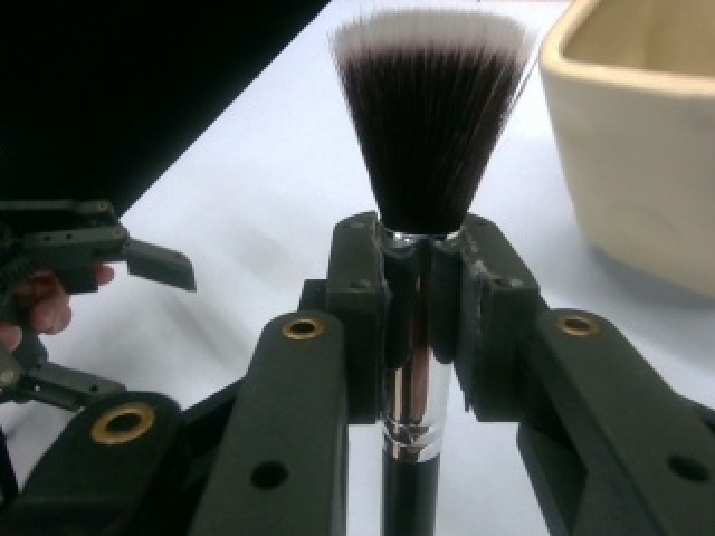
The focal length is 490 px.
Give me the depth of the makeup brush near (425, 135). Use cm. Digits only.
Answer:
8.8
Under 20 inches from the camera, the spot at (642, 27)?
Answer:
yes
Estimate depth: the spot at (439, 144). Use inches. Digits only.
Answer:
3.5
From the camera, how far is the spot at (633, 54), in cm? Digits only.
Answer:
19.3
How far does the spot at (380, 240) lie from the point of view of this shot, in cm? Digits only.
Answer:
10.0
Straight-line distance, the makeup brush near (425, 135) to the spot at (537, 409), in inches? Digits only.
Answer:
2.0
